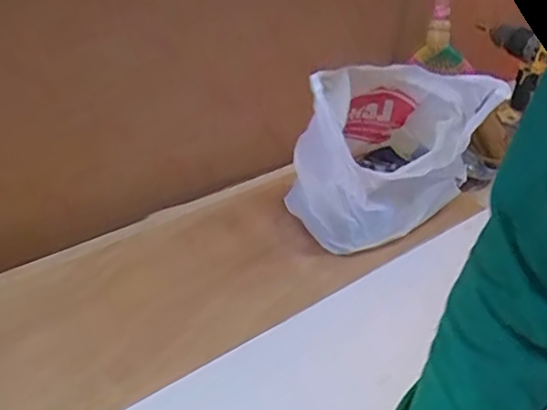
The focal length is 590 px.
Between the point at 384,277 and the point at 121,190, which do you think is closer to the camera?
the point at 384,277

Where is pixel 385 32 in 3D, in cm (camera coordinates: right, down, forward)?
(22.9, -35.2, 120.1)

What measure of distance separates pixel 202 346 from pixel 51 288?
21.1cm

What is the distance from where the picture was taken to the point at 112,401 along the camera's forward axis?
642 mm

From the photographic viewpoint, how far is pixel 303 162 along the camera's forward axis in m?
0.877

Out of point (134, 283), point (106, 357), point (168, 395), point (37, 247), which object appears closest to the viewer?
point (168, 395)

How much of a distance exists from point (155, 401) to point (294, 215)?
1.364ft

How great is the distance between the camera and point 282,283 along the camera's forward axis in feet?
2.687

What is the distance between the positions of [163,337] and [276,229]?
0.269 meters

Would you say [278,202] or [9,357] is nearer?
[9,357]

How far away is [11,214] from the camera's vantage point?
0.877 metres

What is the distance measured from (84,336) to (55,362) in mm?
47

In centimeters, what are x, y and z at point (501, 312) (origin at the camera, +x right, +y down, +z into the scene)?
(16.3, 7.7, 42.0)

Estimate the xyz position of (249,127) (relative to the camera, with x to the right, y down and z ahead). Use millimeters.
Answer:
(-43, -142, 1074)

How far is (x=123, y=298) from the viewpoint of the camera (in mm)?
767

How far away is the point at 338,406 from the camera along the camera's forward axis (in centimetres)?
63.9

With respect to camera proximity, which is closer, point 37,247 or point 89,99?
point 89,99

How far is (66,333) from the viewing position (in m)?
0.708

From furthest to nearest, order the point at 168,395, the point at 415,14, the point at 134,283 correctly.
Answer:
the point at 415,14, the point at 134,283, the point at 168,395

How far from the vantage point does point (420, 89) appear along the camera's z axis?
3.054ft

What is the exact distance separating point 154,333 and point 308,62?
1.991ft

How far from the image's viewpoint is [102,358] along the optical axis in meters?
0.688

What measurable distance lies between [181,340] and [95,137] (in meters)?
0.355
